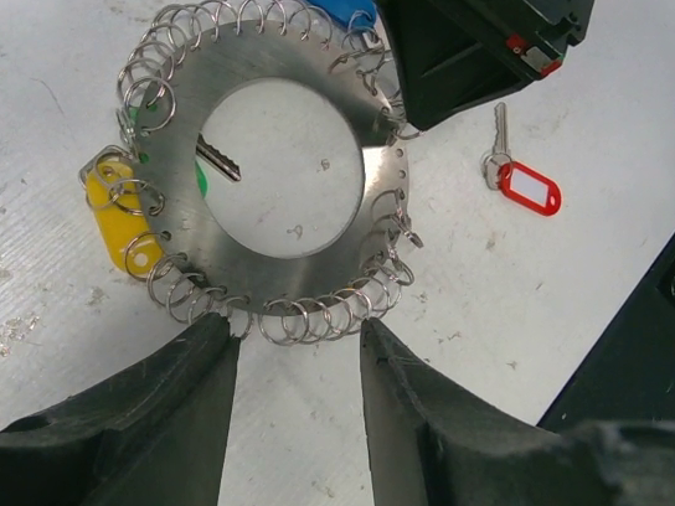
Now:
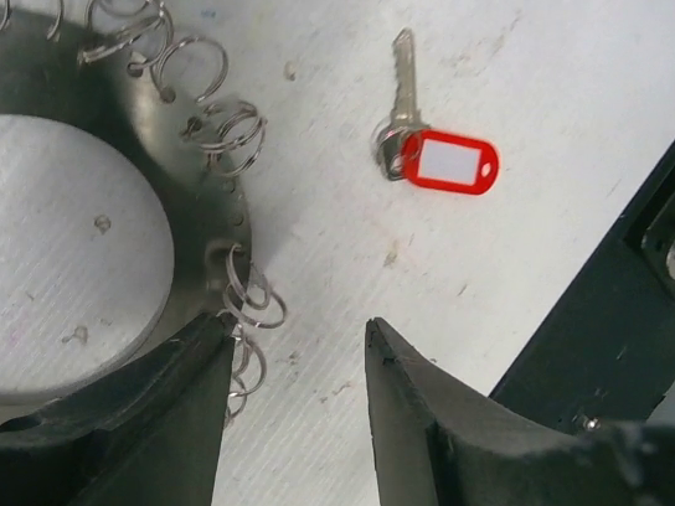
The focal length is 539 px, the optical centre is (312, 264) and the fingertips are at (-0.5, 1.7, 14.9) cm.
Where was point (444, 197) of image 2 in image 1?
[526, 212]
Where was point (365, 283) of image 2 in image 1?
[473, 256]
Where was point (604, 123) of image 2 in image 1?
[630, 193]
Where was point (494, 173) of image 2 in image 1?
[558, 204]
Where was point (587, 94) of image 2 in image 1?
[616, 171]
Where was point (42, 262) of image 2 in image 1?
[288, 177]
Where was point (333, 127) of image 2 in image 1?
[458, 146]
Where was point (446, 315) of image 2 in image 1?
[527, 302]
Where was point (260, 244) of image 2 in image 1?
[411, 206]
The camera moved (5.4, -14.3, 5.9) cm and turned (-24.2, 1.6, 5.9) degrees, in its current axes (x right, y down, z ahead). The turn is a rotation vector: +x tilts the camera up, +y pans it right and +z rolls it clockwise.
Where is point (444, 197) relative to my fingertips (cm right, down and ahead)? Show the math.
Match in image 1: (526, 212)
Lens distortion: small
Without the rotation = (526, 212) rotated by (24.2, -1.6, -5.9) degrees = (520, -67)
Shift in y = -67 − 197 = -264 px
Pixels from centre = -67 − 264 = -331 px
Depth = (focal length × move down − pixels from centre × move ahead) / shift = (539 × (-14.3) − (-331) × 5.9) / (-264) = (-7707.7 − (-1952.9)) / (-264) = -5754.8 / (-264) = 21.8 cm
Right of the camera = (x − centre x) × depth / focal length = (444 − 312) × 21.8 / 539 = 5.3 cm
Down from the camera = (y − centre y) × depth / focal length = (197 − 264) × 21.8 / 539 = -2.7 cm
Offset = (right, down, depth) − fingertips = (5.3, -2.7, 21.8) − (-0.5, 1.7, 14.9) = (5.8, -4.4, 6.9) cm
Would closing now pinch that exact spot? no
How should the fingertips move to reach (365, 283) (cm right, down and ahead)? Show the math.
Match in image 1: (473, 256)
Lens distortion: small
Without the rotation = (473, 256) rotated by (24.2, -1.6, -5.9) degrees = (459, -5)
Shift in y = -5 − 283 = -288 px
Pixels from centre = -5 − 264 = -269 px
Depth = (focal length × move down − pixels from centre × move ahead) / shift = (539 × (-14.3) − (-269) × 5.9) / (-288) = (-7707.7 − (-1587.1)) / (-288) = -6120.6 / (-288) = 21.3 cm
Right of the camera = (x − centre x) × depth / focal length = (365 − 312) × 21.3 / 539 = 2.1 cm
Down from the camera = (y − centre y) × depth / focal length = (283 − 264) × 21.3 / 539 = 0.8 cm
Offset = (right, down, depth) − fingertips = (2.1, 0.8, 21.3) − (-0.5, 1.7, 14.9) = (2.6, -0.9, 6.4) cm
Would closing now pinch that exact spot? no
